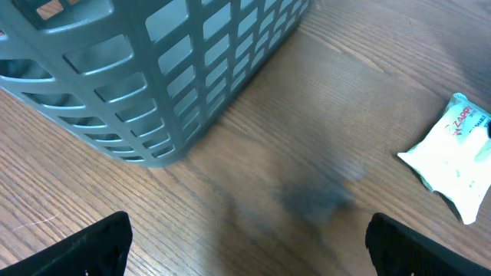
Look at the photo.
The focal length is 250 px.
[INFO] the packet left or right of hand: Right
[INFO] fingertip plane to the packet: 144 mm
